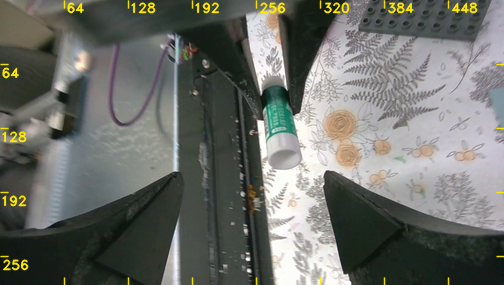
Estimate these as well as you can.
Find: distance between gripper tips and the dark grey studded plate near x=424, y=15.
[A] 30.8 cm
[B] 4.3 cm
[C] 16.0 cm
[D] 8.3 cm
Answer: A
